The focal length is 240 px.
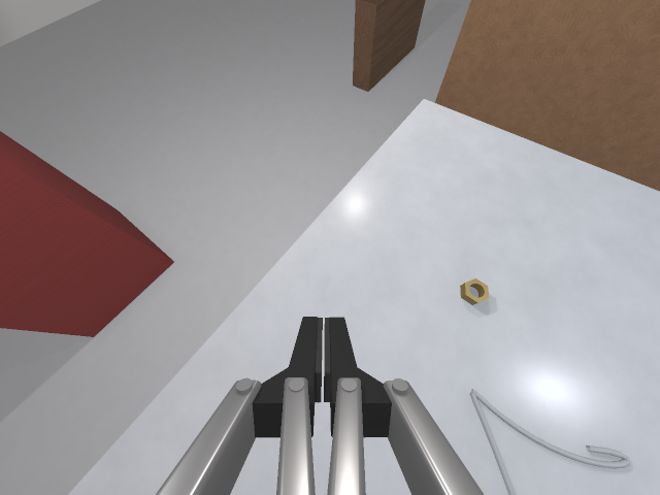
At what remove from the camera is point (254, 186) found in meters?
1.529

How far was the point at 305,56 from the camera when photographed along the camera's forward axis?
211.3 centimetres

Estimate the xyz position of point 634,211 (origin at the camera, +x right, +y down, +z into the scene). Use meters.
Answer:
(0.520, -0.061, 0.416)

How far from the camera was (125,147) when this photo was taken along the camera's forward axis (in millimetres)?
1731

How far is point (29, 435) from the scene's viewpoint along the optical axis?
40.16 inches

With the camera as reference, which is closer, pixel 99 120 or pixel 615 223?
pixel 615 223

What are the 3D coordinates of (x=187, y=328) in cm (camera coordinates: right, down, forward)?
(-69.0, 39.1, 117.7)

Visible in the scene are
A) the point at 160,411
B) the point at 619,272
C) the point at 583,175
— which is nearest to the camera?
the point at 160,411

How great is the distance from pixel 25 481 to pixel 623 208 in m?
2.038

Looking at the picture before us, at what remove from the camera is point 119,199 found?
60.42 inches

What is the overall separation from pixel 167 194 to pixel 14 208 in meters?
0.843

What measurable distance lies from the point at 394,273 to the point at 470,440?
225 millimetres

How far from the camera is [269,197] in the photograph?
4.876ft

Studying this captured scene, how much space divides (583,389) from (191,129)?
2.246m

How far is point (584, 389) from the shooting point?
0.312m

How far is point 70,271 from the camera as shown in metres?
0.938

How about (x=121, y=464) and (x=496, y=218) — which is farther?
(x=496, y=218)
